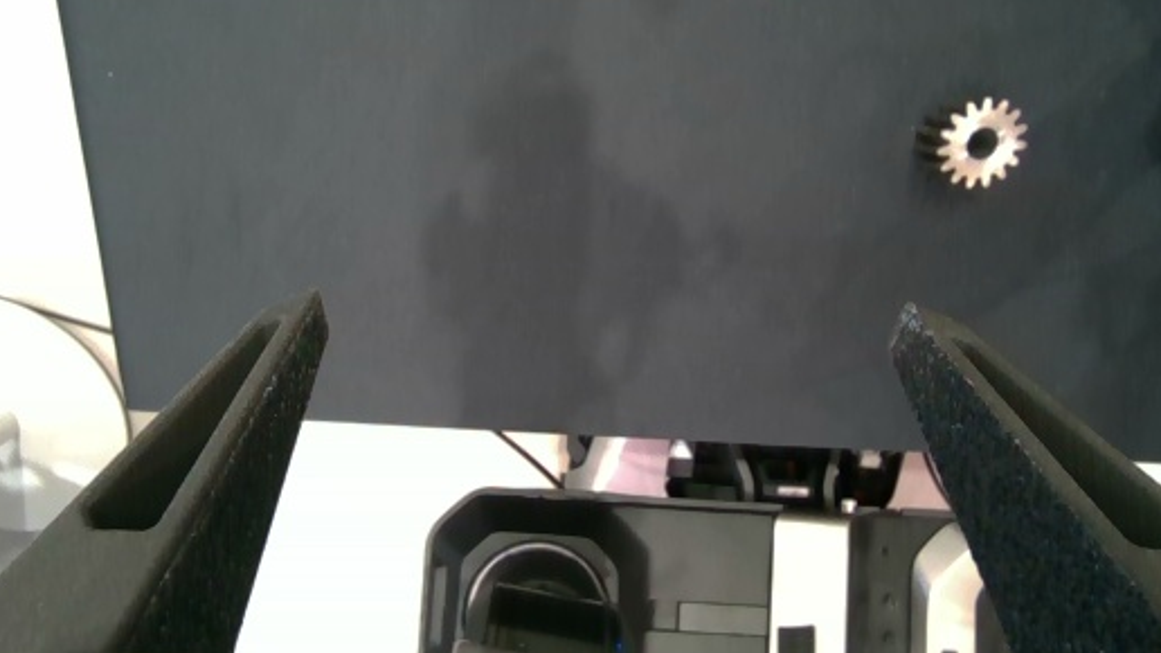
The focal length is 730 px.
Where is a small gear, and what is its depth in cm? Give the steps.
Location: (970, 138)
Edges: (949, 110), (1007, 167)
Span in the image = √((1007 − 949)² + (167 − 110)²) = 81 px
Real span ≈ 4.1 cm
Distance = focal length × real span ÷ span in the image = 730 × 4.1 ÷ 81 = 37.0 cm
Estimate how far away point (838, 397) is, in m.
0.422
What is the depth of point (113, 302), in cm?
40.4
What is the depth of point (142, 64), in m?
0.361
